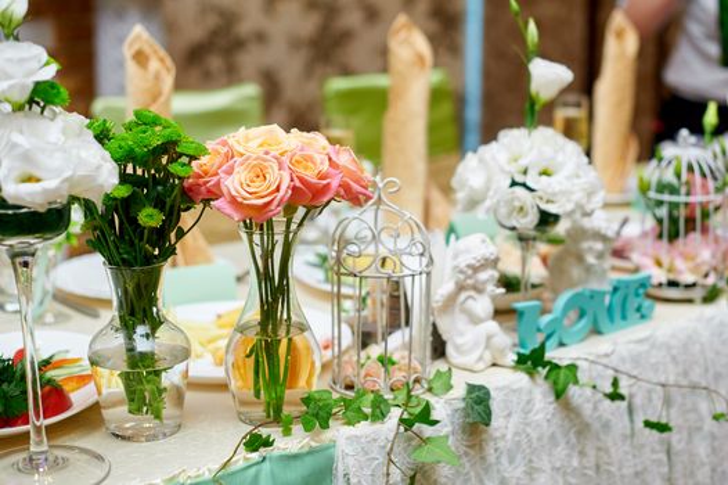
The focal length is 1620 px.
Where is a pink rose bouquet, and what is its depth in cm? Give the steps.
Pixel: (270, 233)
Edges: (265, 419), (278, 128)
Size in pixels = sqrt((278 - 265)**2 + (419 - 128)**2) = 291 px
Real size ~ 27.3 cm
Distance = focal length * real size / size in pixels = 1620 * 27.3 / 291 = 152.0 cm
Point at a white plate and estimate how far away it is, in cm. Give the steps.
Pixel: (217, 308)
Edges: (183, 326), (350, 330)
Size in pixels = sqrt((350 - 183)**2 + (330 - 326)**2) = 167 px
Real size ~ 18.5 cm
Distance = focal length * real size / size in pixels = 1620 * 18.5 / 167 = 179.5 cm
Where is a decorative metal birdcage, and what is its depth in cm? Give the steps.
Pixel: (382, 297)
Edges: (382, 180), (385, 394)
Size in pixels = sqrt((385 - 382)**2 + (394 - 180)**2) = 214 px
Real size ~ 21.8 cm
Distance = focal length * real size / size in pixels = 1620 * 21.8 / 214 = 165.0 cm
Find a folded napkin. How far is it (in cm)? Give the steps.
Pixel: (159, 99)
Edges: (137, 24), (195, 262)
Size in pixels = sqrt((195 - 137)**2 + (262 - 24)**2) = 245 px
Real size ~ 28.9 cm
Distance = focal length * real size / size in pixels = 1620 * 28.9 / 245 = 191.1 cm
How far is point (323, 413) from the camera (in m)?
1.521
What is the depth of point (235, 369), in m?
1.547
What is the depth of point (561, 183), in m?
1.768
